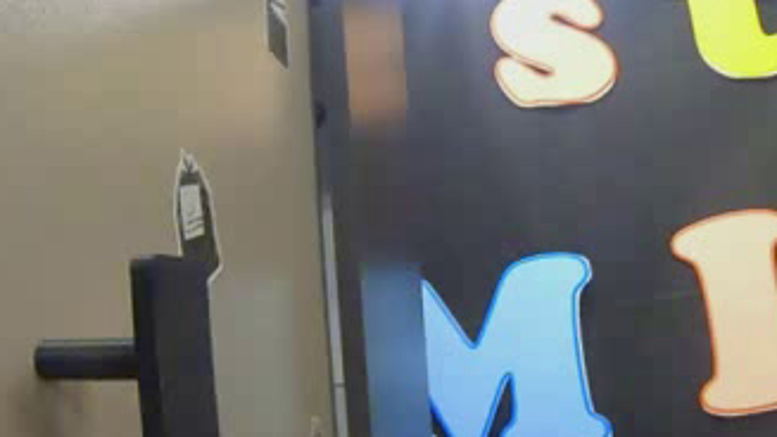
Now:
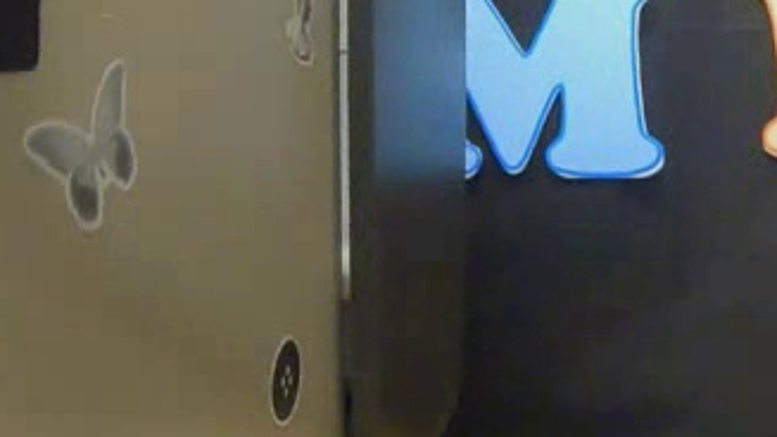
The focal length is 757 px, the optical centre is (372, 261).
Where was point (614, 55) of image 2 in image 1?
[558, 340]
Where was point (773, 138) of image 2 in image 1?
[711, 398]
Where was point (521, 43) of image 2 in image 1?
[470, 336]
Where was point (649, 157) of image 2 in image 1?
[597, 434]
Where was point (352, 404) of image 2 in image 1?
out of view
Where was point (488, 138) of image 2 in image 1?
[446, 429]
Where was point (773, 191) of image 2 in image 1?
out of view
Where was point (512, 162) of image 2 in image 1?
out of view
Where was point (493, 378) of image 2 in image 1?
out of view
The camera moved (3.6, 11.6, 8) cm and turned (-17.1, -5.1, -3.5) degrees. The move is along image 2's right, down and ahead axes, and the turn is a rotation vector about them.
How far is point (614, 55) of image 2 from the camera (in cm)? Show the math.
Same point in image 1: (558, 340)
Lens distortion: too large to triangulate
Depth ≈ 77.9 cm
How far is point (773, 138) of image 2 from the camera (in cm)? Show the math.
Same point in image 1: (711, 398)
Lens distortion: too large to triangulate
Depth ≈ 74.6 cm
